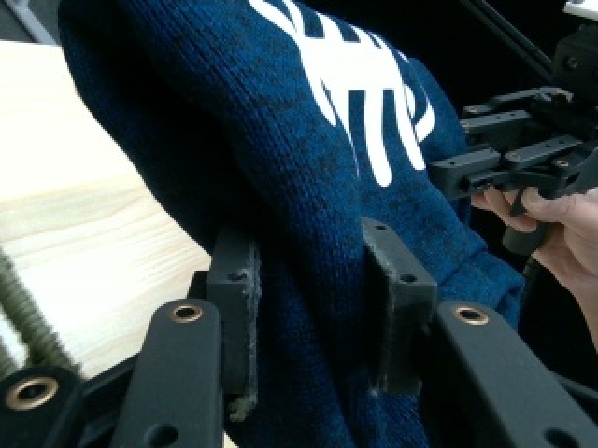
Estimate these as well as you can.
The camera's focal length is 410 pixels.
Q: Range to the sweater at (x=311, y=187)? Use millimetres. Digits only.
A: 81
Q: Is the spot at pixel (x=34, y=32) or is the spot at pixel (x=126, y=350) the farther one from the camera?
A: spot at pixel (x=34, y=32)
Q: The spot at pixel (x=398, y=154) nearer to the lens than the spot at pixel (x=552, y=245)?
A: Yes.
Q: Give me the depth of the spot at pixel (x=361, y=84). Use millimetres. Digits only.
A: 165
